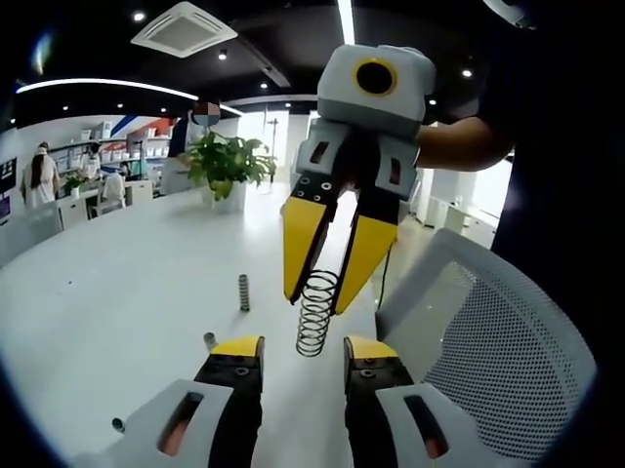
Along the camera's viewing axis, the spot at pixel (317, 157) is 12.0 cm out.
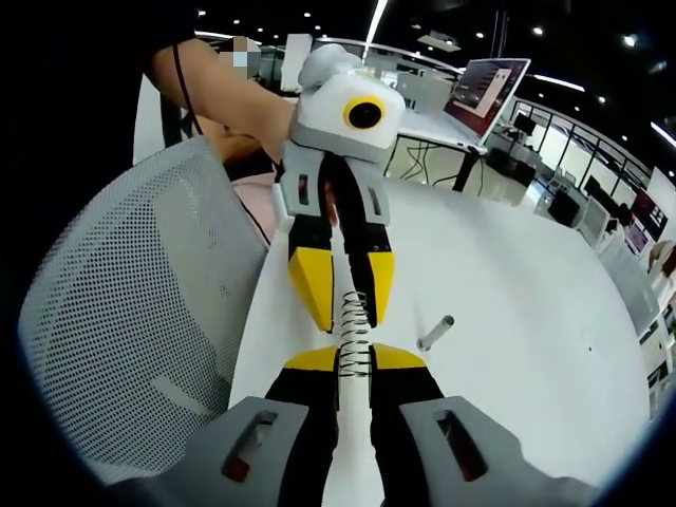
Along the camera's viewing axis, the spot at pixel (409, 321) is 24.1 cm out.
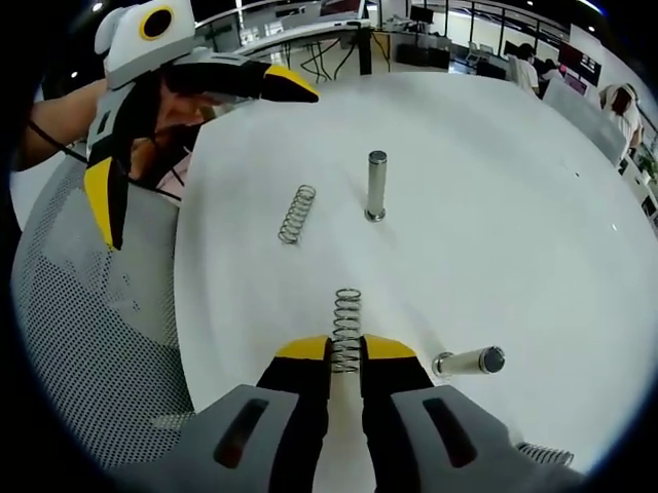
Along the camera's viewing axis, the spring located at (349, 306) is 13.3 cm out.
